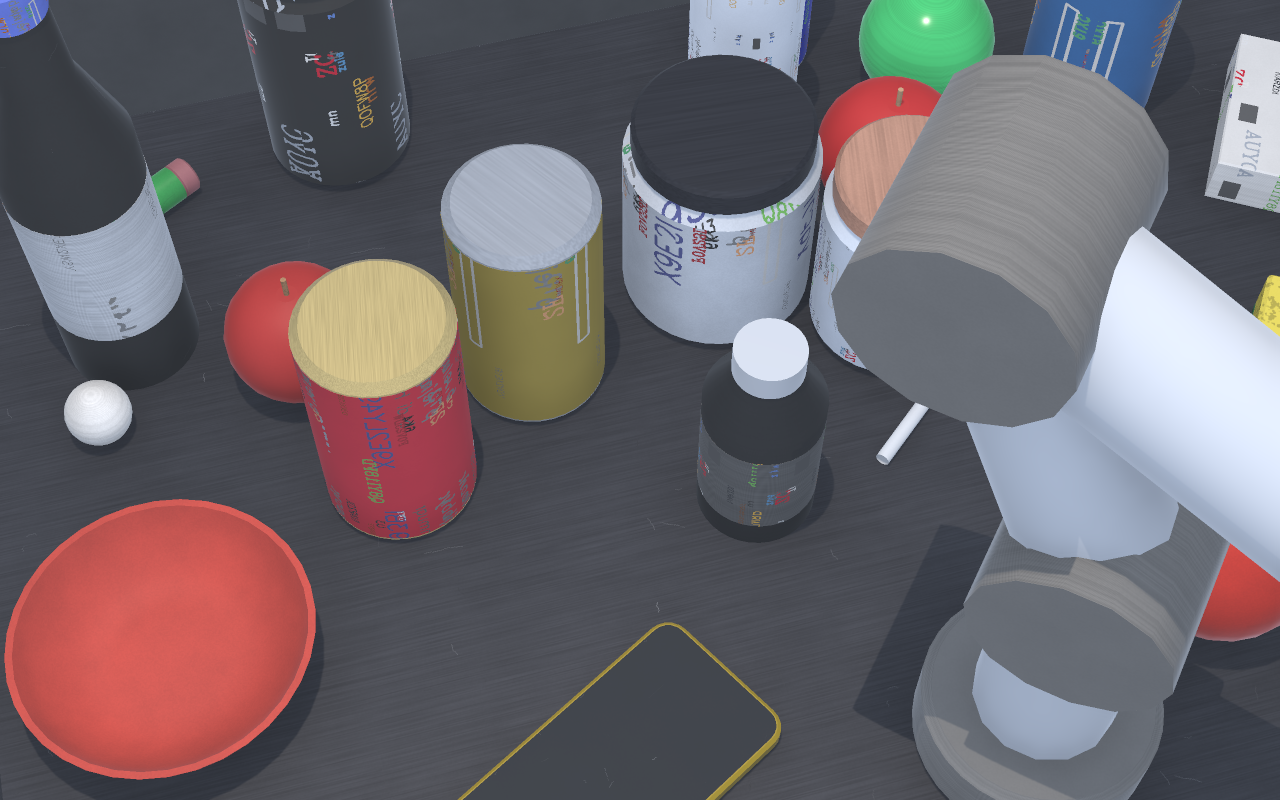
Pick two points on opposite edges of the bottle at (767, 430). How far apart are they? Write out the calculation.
Real size ~ 5.0 cm
Edge pixels: (700, 425), (823, 435)
Size in the image = sqrt((823 - 700)**2 + (435 - 425)**2) = 123 px
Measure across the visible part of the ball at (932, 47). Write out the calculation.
Real size ~ 6.5 cm
Edge pixels: (859, 47), (993, 47)
Size in the image = 993 - 859 = 134 px
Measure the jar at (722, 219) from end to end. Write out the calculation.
Real size ~ 13.1 cm
Edge pixels: (722, 55), (722, 343)
Size in the image = 343 - 55 = 288 px
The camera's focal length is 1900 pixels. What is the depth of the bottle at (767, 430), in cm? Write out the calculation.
Depth = focal length * real size / size in the image = 1900 * 5.0 / 123 = 77.2 cm
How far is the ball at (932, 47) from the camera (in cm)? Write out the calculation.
Depth = focal length * real size / size in the image = 1900 * 6.5 / 134 = 92.2 cm
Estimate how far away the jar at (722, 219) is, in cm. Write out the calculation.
Depth = focal length * real size / size in the image = 1900 * 13.1 / 288 = 86.4 cm
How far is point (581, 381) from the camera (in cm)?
84.4
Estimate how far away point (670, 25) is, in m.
0.99
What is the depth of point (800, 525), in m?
0.83
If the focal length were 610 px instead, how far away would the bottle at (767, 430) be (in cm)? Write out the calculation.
Depth = focal length * real size / size in the image = 610 * 5.0 / 123 = 24.8 cm
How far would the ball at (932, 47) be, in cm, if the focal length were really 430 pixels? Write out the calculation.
Depth = focal length * real size / size in the image = 430 * 6.5 / 134 = 20.9 cm
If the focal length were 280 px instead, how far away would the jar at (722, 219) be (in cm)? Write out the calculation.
Depth = focal length * real size / size in the image = 280 * 13.1 / 288 = 12.7 cm
